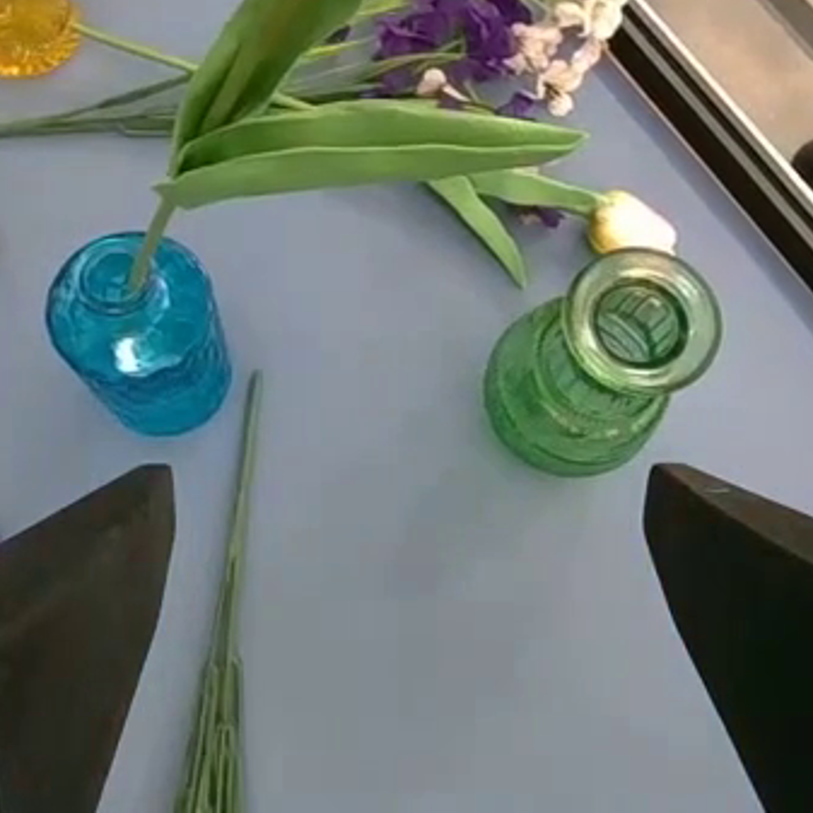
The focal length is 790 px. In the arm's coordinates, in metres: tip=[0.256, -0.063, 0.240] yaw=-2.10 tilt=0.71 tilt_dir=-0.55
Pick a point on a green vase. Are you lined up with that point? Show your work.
Green vase: pixel (606, 367)
Spot straight below the gripper: (372, 612)
Error right in the image ≈ 0.070 m
Error up in the image ≈ 0.066 m
Image right, in the arm's axes = (cos(yaw), sin(yaw)) = (cos(-2.10), sin(-2.10)) = (-0.505, -0.863)
Image up, in the arm's axes = (-sin(yaw), cos(yaw)) = (0.863, -0.505)
Move = error right × image right + error up × image up = 0.070 × (-0.505, -0.863) + 0.066 × (0.863, -0.505) = (0.022, -0.094) m
New position = tip + move = (0.256, -0.063) + (0.022, -0.094) = (0.278, -0.157) m
Length of the move = √(0.022² + (-0.094)²) = 0.097 m
Lined up (within 0.02 m)? 0.097 ≥ 0.02, so no
